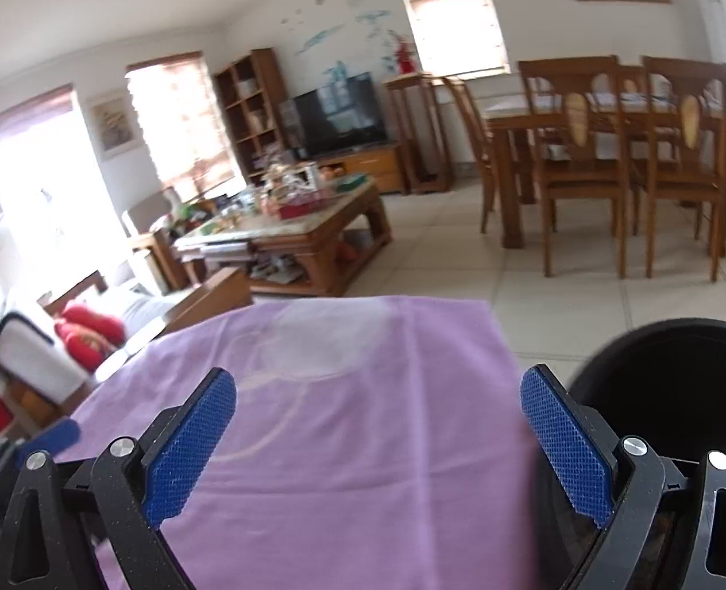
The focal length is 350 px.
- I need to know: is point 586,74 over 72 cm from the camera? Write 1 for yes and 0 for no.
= 1
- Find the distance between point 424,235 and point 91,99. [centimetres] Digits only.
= 361
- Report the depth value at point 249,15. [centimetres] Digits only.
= 328
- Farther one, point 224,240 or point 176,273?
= point 176,273
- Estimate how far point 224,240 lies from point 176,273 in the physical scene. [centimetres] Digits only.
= 98
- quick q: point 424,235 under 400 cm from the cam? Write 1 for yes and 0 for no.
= 1
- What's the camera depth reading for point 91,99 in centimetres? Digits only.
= 243
